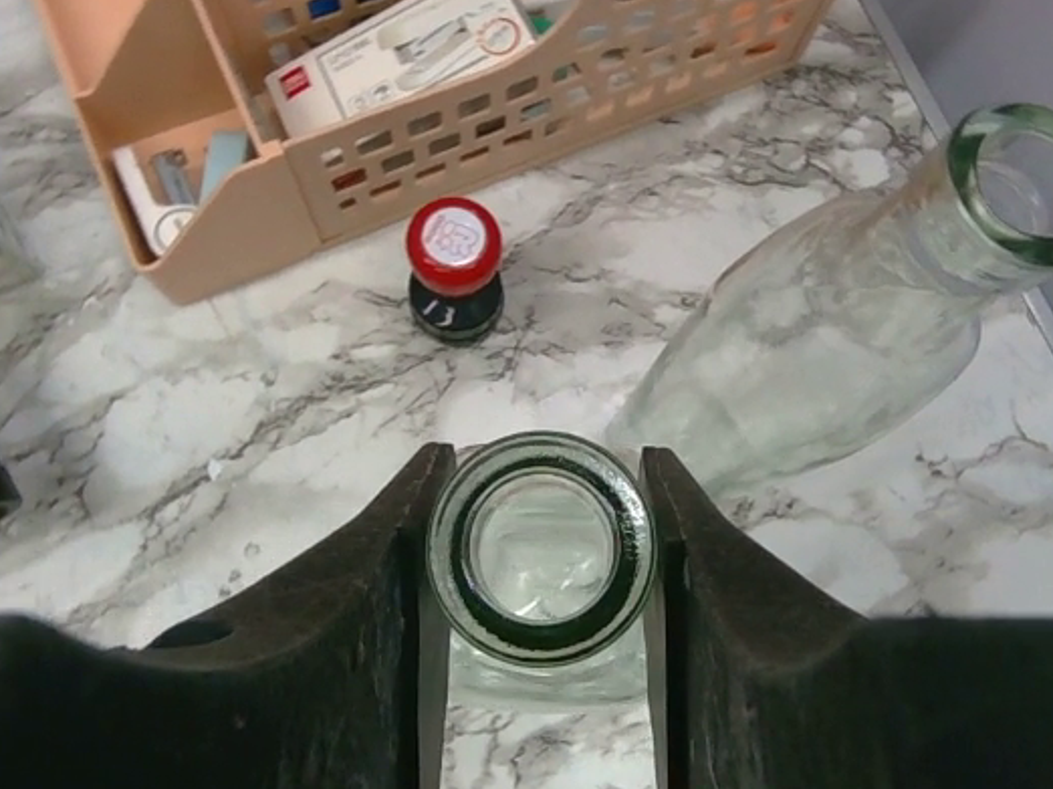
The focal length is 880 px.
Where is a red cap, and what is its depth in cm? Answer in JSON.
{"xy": [448, 237], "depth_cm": 31.8}
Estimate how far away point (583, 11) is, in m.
0.312
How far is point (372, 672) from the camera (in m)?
0.082
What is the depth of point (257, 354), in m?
0.374
